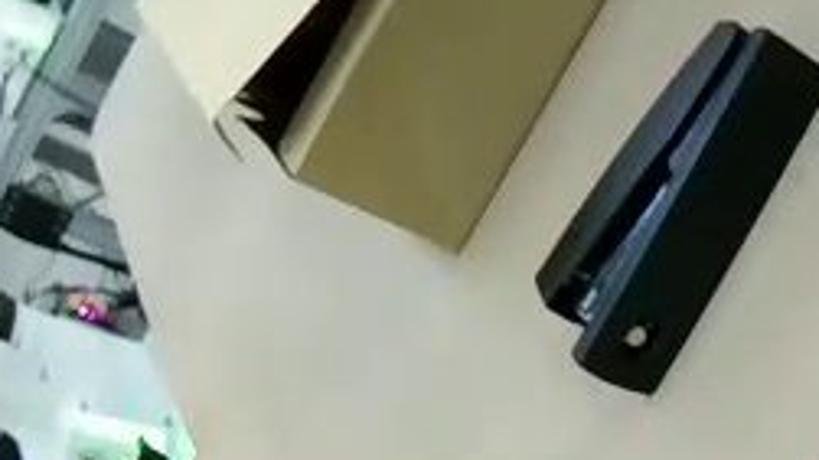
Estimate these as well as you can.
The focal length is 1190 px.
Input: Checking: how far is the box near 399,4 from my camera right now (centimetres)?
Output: About 46.8 cm.
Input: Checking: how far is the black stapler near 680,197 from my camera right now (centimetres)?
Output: About 36.3 cm.
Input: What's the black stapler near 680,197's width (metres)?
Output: About 0.051 m.
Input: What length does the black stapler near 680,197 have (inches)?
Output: About 4.7 in.
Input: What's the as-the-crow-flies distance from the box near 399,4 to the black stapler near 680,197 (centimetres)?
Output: About 15.7 cm.
